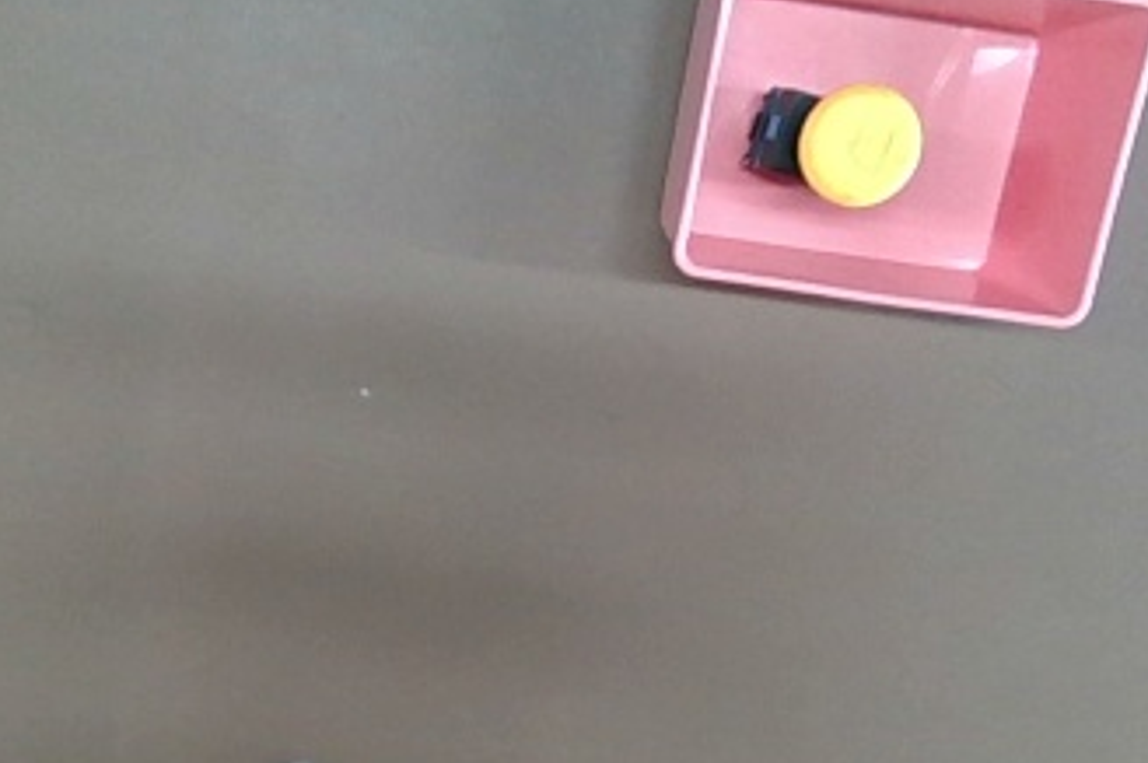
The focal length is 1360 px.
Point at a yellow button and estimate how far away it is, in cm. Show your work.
Location: (866, 131)
Endpoints: (799, 145), (922, 145)
Apparent span = 922 - 799 = 123 px
Actual span: about 3.9 cm
Depth = focal length * actual span / apparent span = 1360 * 3.9 / 123 = 43.1 cm
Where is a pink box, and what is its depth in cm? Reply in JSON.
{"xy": [1020, 75], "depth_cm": 50.4}
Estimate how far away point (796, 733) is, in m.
0.578
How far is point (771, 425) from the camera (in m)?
0.543
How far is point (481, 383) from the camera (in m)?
0.539
